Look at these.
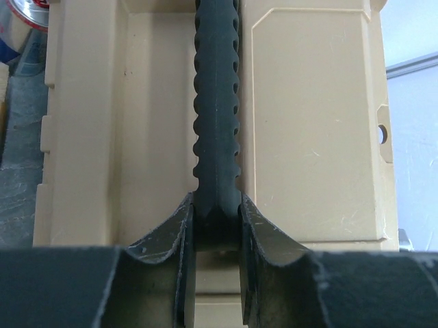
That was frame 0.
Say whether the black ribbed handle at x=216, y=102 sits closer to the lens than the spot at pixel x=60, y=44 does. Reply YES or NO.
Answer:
YES
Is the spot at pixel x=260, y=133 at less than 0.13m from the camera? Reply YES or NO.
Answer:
NO
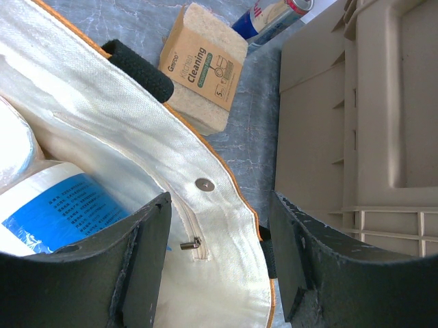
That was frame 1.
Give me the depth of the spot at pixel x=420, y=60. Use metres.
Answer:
approx. 0.228m
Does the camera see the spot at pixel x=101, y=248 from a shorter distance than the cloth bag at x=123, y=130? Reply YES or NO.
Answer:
YES
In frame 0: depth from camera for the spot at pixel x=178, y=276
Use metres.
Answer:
approx. 0.075m
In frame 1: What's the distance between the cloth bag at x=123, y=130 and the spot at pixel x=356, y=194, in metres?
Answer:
approx. 0.209m
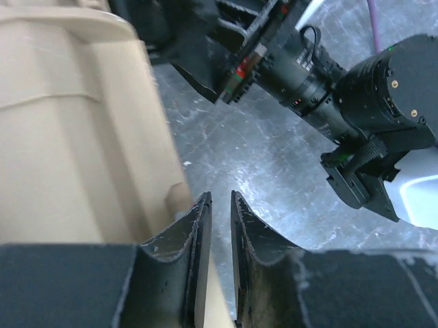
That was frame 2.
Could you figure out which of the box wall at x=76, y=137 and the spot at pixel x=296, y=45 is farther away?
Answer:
the spot at pixel x=296, y=45
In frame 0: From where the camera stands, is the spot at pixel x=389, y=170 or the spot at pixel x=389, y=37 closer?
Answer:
the spot at pixel x=389, y=170
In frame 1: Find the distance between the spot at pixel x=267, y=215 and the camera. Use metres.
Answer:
approx. 0.433m
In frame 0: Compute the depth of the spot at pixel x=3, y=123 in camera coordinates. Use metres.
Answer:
approx. 0.313m
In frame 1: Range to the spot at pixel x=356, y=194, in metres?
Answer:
approx. 0.247m
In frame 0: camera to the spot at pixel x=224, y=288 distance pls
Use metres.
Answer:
approx. 0.152m
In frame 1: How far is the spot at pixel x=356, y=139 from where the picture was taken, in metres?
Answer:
approx. 0.260m
